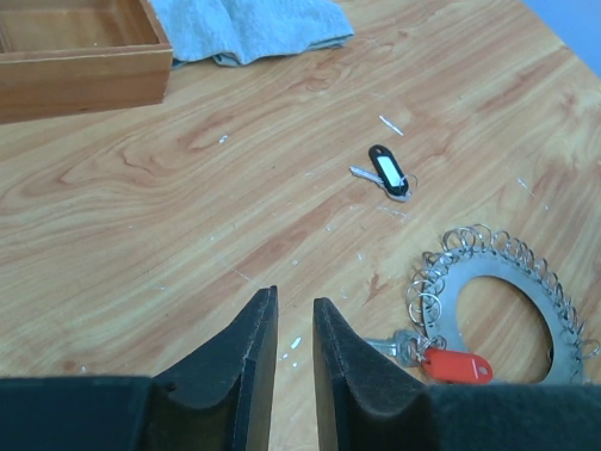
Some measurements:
After exchanging the two side halves of this picture, would the right half contain the part of the wooden compartment tray near column 53, row 41?
yes

After a horizontal flip of this photo, the gripper would be on which side of the red tag near column 447, row 365: left or right?
right

